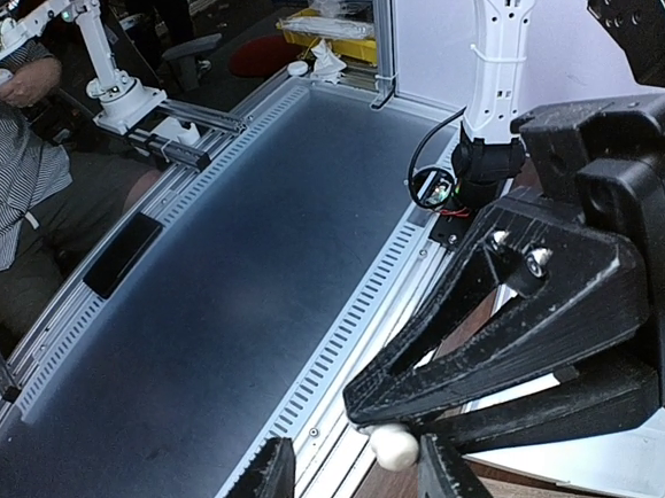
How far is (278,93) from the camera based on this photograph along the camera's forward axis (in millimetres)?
798

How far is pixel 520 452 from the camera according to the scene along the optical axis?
356 mm

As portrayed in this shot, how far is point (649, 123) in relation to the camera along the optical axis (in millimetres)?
58

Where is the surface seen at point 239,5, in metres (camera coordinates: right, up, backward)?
(-0.889, 2.260, -3.078)

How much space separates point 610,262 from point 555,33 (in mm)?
590

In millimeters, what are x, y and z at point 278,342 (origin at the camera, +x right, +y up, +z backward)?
(-68, -117, -477)

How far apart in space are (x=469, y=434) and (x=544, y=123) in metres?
0.09

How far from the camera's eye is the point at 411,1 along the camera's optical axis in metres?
0.56

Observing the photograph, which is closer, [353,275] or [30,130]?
[353,275]

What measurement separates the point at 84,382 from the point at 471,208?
62.5cm

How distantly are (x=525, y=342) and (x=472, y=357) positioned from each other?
0.044 ft

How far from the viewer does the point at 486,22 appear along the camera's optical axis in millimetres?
319

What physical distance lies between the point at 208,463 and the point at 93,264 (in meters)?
0.40

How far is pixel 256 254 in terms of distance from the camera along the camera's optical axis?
0.56 meters

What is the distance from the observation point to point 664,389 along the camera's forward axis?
7.3 cm

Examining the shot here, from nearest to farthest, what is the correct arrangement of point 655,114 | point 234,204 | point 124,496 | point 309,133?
1. point 655,114
2. point 124,496
3. point 234,204
4. point 309,133

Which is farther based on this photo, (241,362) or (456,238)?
(456,238)

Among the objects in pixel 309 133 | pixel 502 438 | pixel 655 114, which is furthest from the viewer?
pixel 309 133

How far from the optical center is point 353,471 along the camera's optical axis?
1.242 ft

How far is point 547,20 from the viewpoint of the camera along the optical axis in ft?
1.49

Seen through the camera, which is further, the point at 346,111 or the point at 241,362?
the point at 346,111

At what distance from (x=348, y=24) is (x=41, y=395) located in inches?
35.21

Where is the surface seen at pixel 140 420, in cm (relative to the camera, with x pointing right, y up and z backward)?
(-25.2, -22.3, -43.5)
